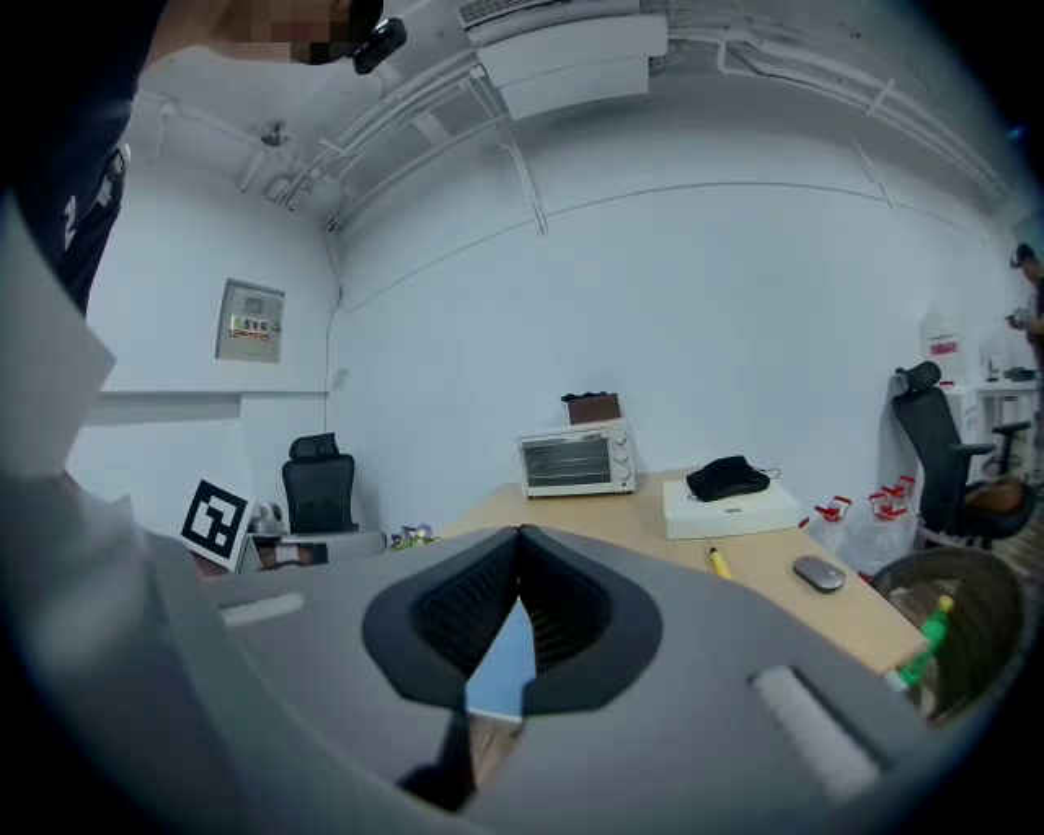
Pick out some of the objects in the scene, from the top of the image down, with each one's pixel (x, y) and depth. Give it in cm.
brown box: [606, 406]; 91.9 cm
white toaster oven: [596, 457]; 84.1 cm
black office chair: [317, 478]; 122.8 cm
black eye mask: [721, 478]; 52.5 cm

